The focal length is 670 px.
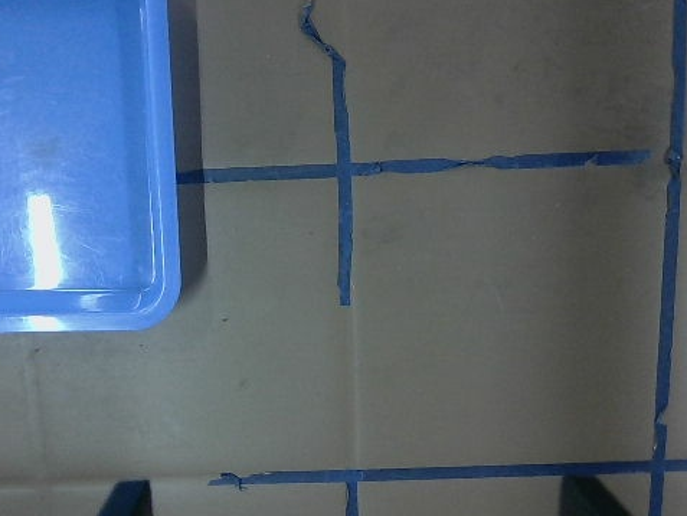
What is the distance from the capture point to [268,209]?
19.30 inches

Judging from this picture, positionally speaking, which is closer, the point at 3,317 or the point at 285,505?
the point at 3,317

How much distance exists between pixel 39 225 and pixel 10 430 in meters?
0.166

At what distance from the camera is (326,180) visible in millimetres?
488

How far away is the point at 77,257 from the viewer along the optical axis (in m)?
0.492

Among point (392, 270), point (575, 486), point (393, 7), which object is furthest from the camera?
point (392, 270)

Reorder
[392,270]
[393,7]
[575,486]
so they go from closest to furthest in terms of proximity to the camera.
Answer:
[575,486] → [393,7] → [392,270]

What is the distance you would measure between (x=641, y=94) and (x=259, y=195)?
0.281 meters

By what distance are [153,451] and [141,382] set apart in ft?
0.189

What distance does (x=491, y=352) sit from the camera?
1.694 ft

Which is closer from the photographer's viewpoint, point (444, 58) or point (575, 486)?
point (575, 486)

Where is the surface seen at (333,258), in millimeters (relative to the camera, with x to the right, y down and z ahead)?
(-8, 1, 498)

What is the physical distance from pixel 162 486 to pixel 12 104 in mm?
313

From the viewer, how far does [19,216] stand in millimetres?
484

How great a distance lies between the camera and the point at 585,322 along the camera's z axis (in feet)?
1.688

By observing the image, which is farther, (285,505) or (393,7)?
(285,505)

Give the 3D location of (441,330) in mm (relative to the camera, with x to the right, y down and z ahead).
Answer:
(74, 55, 512)

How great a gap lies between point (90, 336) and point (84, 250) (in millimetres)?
67

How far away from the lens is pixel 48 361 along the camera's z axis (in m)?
0.506

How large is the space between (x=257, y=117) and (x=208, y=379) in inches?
7.96

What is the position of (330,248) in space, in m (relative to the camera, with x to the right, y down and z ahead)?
(-0.010, -0.007, 0.497)

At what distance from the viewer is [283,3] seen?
46.5cm

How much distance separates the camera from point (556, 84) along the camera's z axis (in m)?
0.483
